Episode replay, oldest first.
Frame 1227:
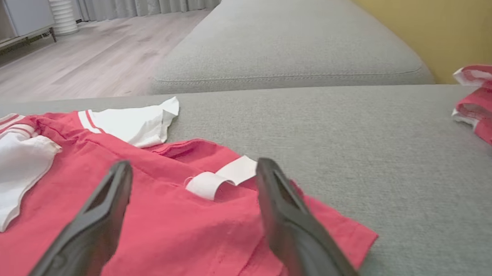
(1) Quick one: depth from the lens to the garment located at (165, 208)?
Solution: 8.2 in
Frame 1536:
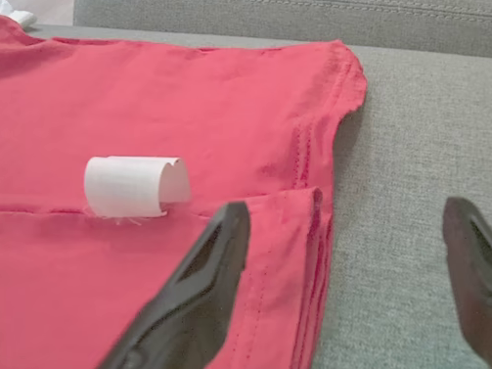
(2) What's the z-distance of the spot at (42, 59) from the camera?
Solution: 11.7 in
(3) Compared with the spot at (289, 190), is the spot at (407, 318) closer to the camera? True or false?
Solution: true
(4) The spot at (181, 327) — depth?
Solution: 3.0 in
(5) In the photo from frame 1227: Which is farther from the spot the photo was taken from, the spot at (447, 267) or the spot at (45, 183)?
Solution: the spot at (45, 183)
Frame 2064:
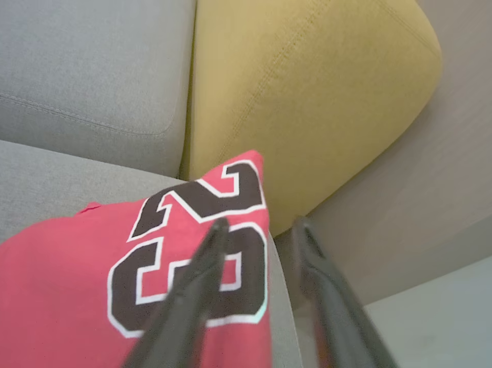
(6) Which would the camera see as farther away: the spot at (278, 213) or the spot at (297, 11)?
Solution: the spot at (278, 213)
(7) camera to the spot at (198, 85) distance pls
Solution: 24.7 in
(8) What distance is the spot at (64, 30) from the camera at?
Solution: 18.3 in
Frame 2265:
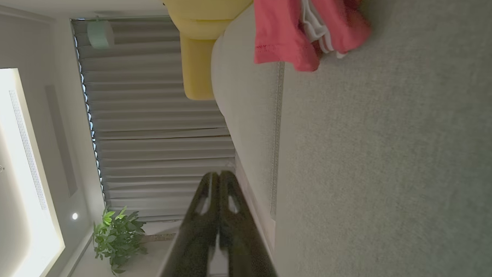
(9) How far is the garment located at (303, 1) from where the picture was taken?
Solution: 7.3 in
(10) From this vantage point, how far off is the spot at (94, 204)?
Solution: 150.5 in
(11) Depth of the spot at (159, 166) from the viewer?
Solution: 151.3 in
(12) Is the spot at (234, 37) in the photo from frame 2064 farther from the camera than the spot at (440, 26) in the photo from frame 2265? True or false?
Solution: true
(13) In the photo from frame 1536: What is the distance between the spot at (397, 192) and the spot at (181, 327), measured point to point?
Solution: 5.3 in
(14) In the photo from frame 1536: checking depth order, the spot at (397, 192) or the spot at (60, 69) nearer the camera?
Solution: the spot at (397, 192)
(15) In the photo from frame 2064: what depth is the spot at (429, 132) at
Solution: 16.4 in
